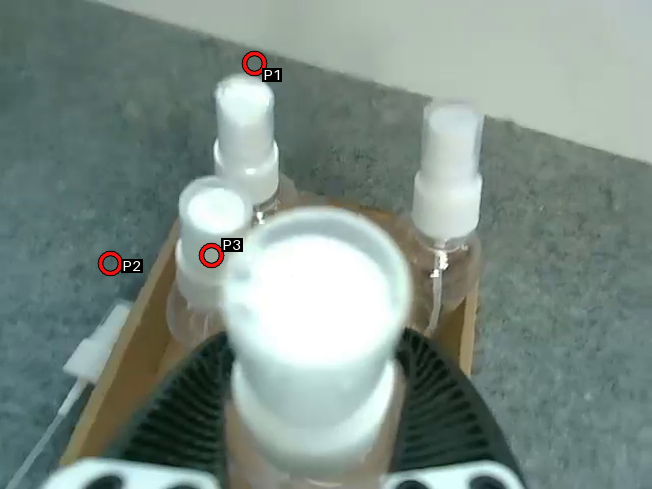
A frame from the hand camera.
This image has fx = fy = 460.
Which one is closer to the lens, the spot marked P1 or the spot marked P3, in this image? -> The spot marked P3.
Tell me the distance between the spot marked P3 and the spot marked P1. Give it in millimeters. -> Just about 258 mm.
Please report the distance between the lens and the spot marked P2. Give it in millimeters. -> 260 mm, roughly.
